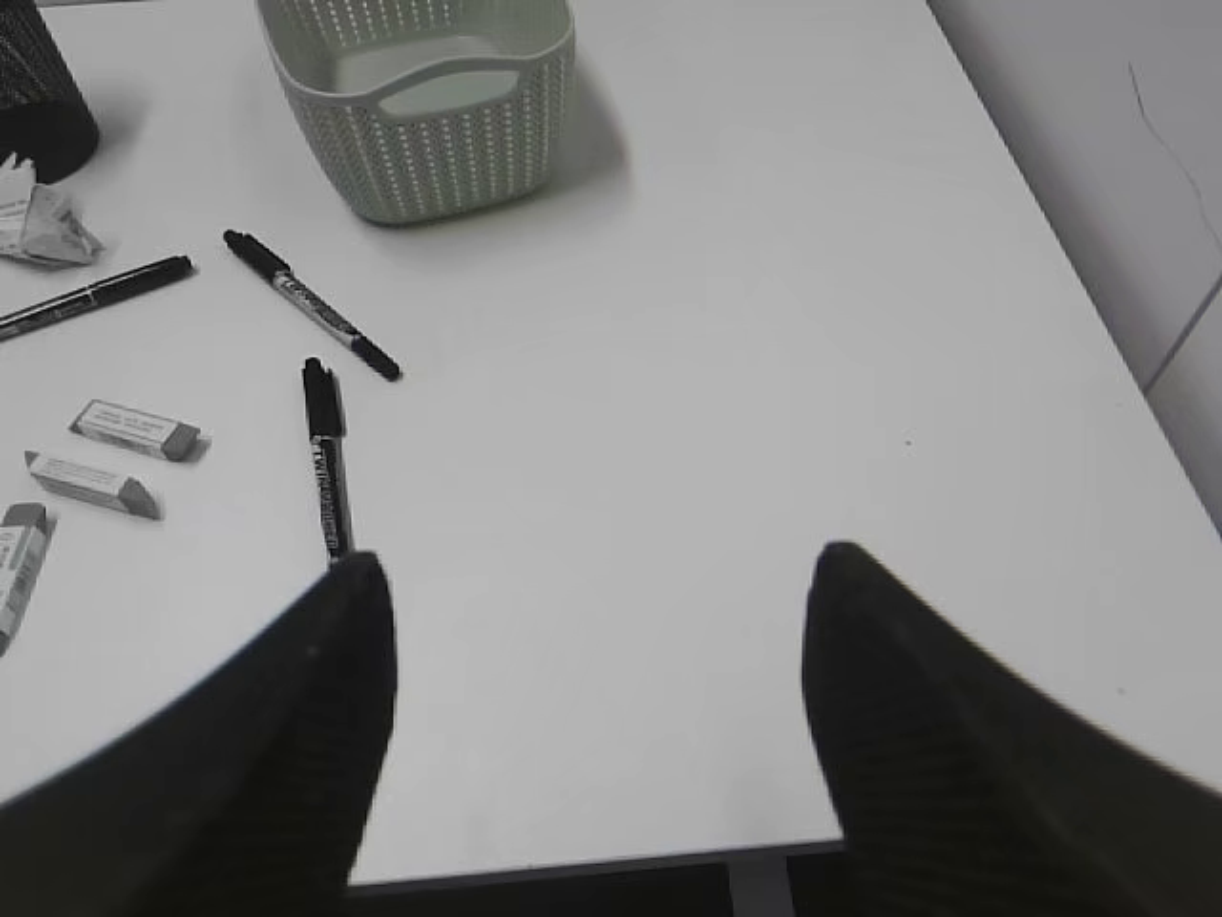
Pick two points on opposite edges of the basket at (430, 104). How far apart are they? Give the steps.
Actual size: about 13.2 cm
Edges: (294, 111), (564, 111)
Size in pixels = 564 - 294 = 270 px
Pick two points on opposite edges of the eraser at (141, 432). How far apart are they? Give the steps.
Actual size: about 5.6 cm
Edges: (78, 415), (193, 446)
Size in pixels = sqrt((193 - 78)^2 + (446 - 415)^2) = 119 px
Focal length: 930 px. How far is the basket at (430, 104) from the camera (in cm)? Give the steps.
Distance from the camera = focal length * actual size / size in pixels = 930 * 13.2 / 270 = 45.5 cm
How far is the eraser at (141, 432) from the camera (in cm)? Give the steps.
Distance from the camera = focal length * actual size / size in pixels = 930 * 5.6 / 119 = 43.8 cm
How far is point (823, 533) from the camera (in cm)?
39.4
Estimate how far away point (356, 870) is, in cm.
32.0
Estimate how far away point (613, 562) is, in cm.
38.8
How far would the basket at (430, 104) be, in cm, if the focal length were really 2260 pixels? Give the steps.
Distance from the camera = focal length * actual size / size in pixels = 2260 * 13.2 / 270 = 110.5 cm
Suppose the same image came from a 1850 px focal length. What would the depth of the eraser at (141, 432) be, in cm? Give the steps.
Distance from the camera = focal length * actual size / size in pixels = 1850 * 5.6 / 119 = 87.1 cm
